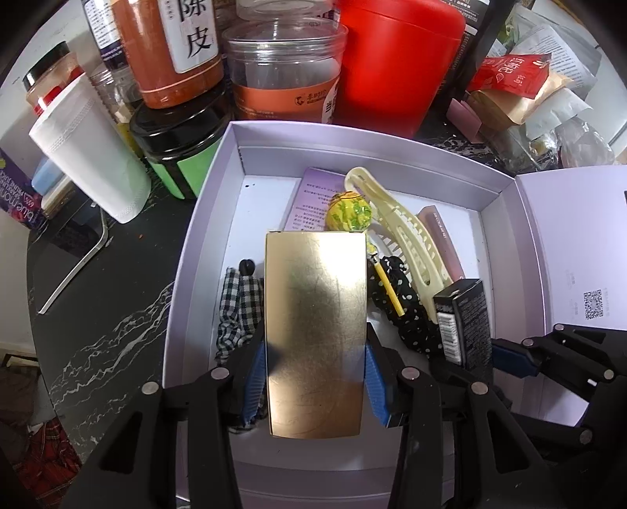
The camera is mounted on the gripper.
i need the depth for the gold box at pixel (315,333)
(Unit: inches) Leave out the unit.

4.0

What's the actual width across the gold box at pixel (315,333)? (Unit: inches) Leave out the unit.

1.7

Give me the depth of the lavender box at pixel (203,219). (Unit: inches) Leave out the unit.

4.6

